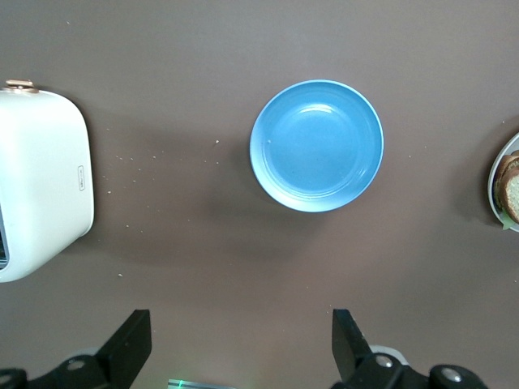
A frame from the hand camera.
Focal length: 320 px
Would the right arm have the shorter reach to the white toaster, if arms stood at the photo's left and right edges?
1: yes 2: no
2

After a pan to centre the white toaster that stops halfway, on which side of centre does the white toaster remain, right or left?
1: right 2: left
2

